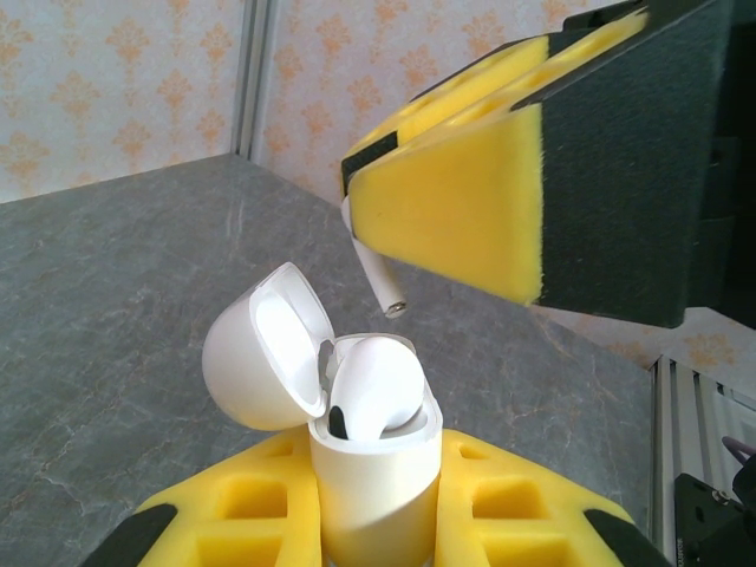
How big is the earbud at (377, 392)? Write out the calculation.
Real size ≈ 1.5 cm
Endpoints: (371, 440), (384, 337)
Apparent size = √((384 - 371)² + (440 - 337)²) = 104 px
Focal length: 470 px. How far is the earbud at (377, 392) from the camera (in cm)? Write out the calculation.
Distance from the camera = focal length · real size / apparent size = 470 · 1.5 / 104 = 6.8 cm
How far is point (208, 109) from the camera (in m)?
0.725
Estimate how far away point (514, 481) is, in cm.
6.8
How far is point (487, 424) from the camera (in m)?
0.432
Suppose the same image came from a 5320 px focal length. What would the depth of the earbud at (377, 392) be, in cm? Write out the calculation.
Distance from the camera = focal length · real size / apparent size = 5320 · 1.5 / 104 = 76.7 cm
